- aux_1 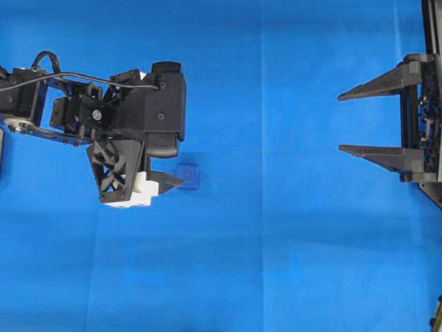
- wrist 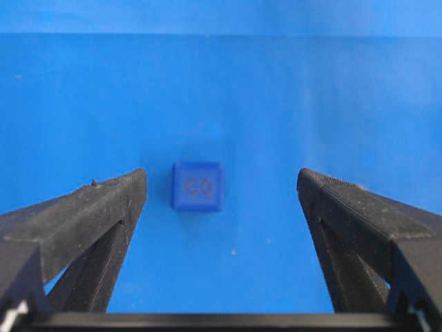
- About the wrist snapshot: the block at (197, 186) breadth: 3.8 centimeters.
